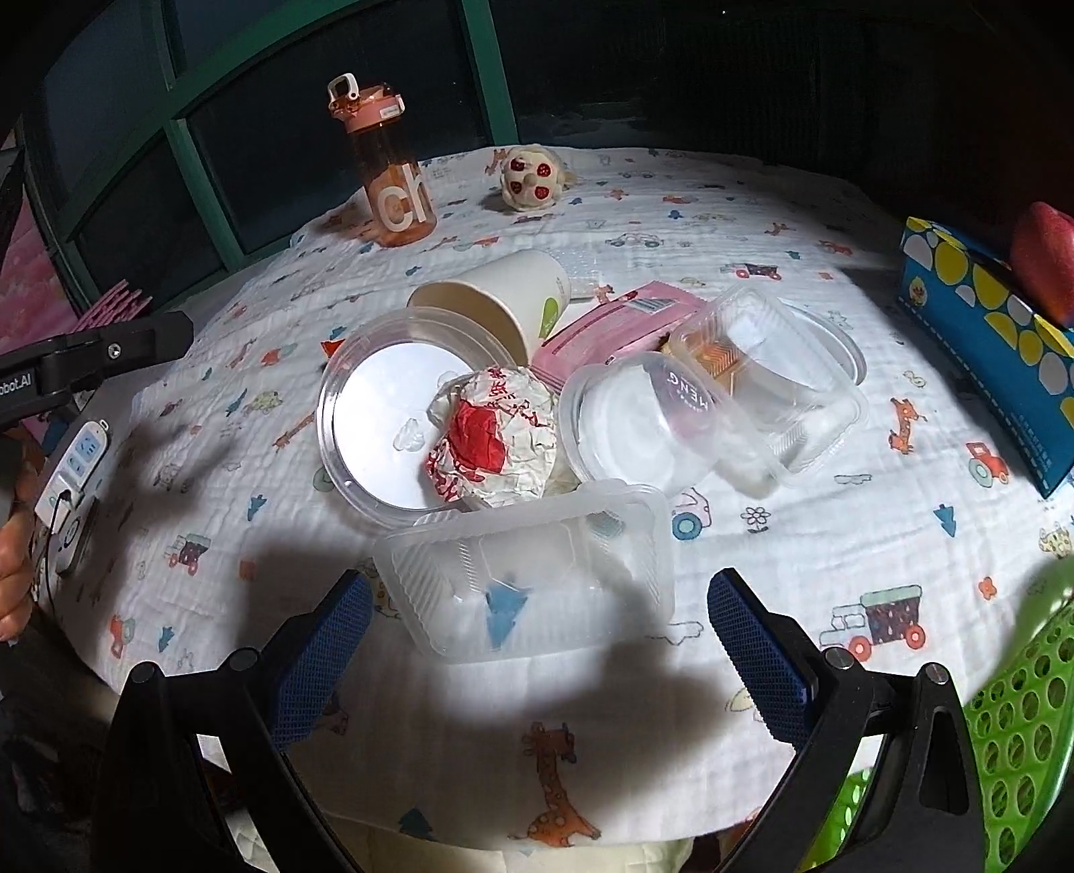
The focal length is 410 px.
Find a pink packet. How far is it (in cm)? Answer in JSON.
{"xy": [631, 322], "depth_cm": 22.3}
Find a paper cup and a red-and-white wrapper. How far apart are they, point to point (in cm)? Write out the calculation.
Paper cup: at (516, 295), depth ≈ 19.3 cm
Red-and-white wrapper: at (494, 452), depth ≈ 13.8 cm
Offset across the image ≈ 7.8 cm
Depth offset = 19.3 - 13.8 = 5.5 cm
Total distance = √(offset across the image² + depth offset²) = √(7.8² + 5.5²) = 9.5 cm
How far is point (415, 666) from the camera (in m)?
0.137
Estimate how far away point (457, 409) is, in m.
0.149
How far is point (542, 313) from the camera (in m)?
0.210
